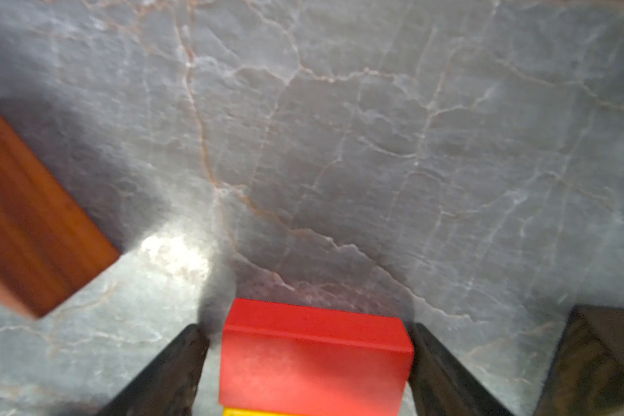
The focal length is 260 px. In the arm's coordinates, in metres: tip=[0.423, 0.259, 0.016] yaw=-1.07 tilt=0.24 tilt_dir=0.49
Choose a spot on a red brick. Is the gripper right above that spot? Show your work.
Red brick: at (314, 361)
Spot straight below the gripper: (301, 344)
Error right in the picture: about 0.004 m
Error up in the picture: about 0.006 m (as if seen from straight overhead; perspective puts the point's pixel below the landing spot)
Picture right, in the arm's axes = (cos(yaw), sin(yaw)) = (cos(-1.07), sin(-1.07)) = (0.480, -0.877)
Picture up, in the arm's axes = (-sin(yaw), cos(yaw)) = (0.877, 0.480)
Move = error right * picture right + error up * picture up = 0.004 * (0.480, -0.877) + 0.006 * (0.877, 0.480) = (0.007, -0.001) m
Goal = tip + move = (0.423, 0.259) + (0.007, -0.001) = (0.430, 0.258) m
Length of the move = sqrt(0.007^2 + (-0.001)^2) = 0.007 m
Lined up (within 0.02 m)? 0.007 < 0.02, so yes
